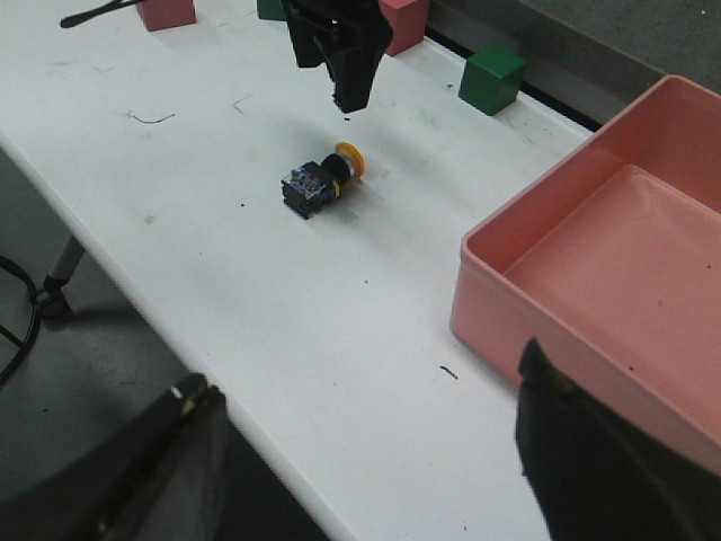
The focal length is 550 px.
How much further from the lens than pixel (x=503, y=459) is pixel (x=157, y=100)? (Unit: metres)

0.212

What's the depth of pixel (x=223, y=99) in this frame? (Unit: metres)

0.606

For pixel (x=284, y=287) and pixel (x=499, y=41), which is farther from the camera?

pixel (x=499, y=41)

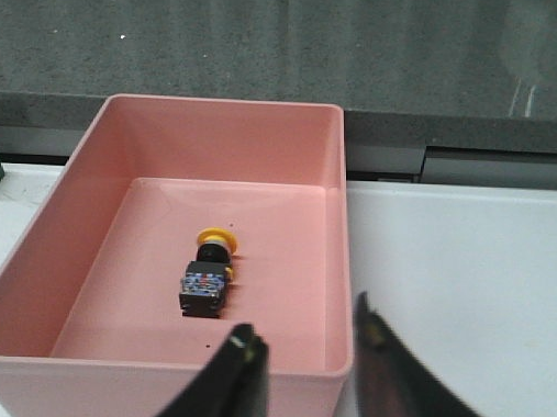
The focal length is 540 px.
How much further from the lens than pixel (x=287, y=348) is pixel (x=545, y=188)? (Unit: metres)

0.176

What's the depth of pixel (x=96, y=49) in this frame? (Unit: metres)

0.648

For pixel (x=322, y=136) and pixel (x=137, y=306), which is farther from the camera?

pixel (x=322, y=136)

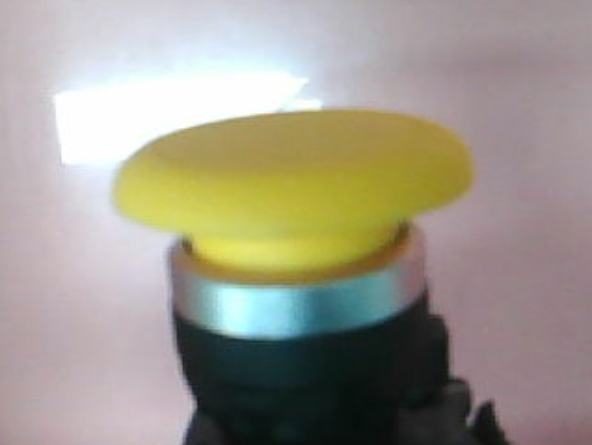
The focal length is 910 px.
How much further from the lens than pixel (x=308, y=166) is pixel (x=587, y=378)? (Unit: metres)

0.113

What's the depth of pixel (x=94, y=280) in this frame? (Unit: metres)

0.208

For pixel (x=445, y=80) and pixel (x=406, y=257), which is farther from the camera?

pixel (x=445, y=80)

